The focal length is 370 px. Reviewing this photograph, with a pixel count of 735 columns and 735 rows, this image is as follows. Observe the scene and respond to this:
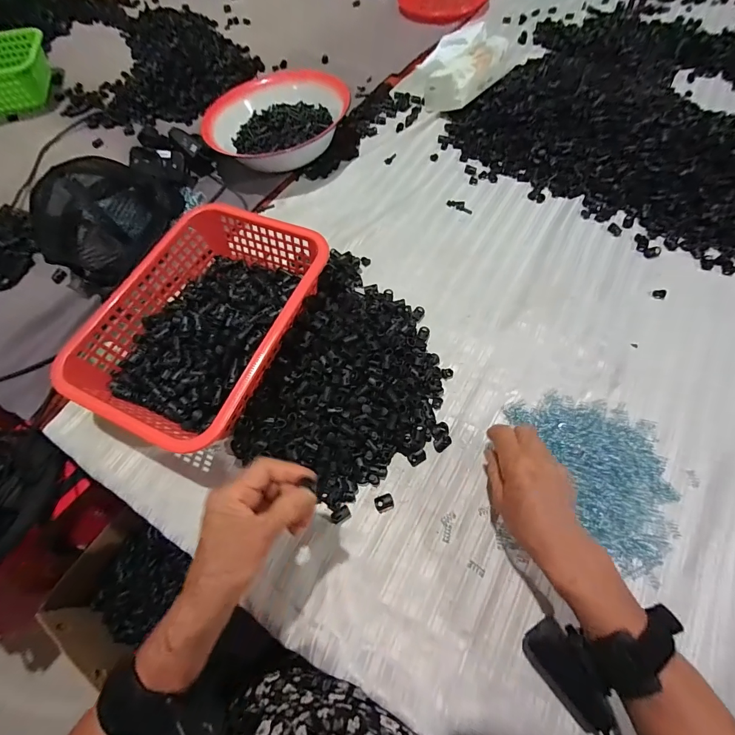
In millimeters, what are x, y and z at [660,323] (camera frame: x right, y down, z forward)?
(382, -57, 482)

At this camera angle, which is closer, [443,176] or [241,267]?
[241,267]

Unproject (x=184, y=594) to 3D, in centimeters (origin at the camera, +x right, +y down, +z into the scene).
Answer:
(-12.9, 15.9, 26.0)

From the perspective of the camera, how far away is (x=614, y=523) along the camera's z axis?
371 millimetres

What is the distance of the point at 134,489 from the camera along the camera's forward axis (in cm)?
41.3

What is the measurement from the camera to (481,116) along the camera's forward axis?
25.65 inches

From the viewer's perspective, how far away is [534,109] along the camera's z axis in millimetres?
614

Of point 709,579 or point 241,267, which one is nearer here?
point 709,579

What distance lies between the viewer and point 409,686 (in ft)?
1.053

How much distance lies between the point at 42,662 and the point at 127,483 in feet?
2.164

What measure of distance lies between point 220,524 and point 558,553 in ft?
0.858

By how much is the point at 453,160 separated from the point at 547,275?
28.4cm

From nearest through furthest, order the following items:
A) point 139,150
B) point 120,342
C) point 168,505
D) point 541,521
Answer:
point 541,521, point 168,505, point 120,342, point 139,150

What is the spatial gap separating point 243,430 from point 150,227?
1.167 feet

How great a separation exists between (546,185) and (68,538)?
1.012 metres

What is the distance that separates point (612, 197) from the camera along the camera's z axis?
571 mm

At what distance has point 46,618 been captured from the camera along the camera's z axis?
2.091 ft

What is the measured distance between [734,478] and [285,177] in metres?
0.731

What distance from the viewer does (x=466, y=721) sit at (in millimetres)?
317

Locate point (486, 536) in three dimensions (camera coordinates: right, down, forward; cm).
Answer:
(12.1, 17.2, 37.6)

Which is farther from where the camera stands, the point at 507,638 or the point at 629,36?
the point at 629,36

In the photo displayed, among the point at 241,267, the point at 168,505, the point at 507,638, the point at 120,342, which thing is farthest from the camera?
the point at 241,267

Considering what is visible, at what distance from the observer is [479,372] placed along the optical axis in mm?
462
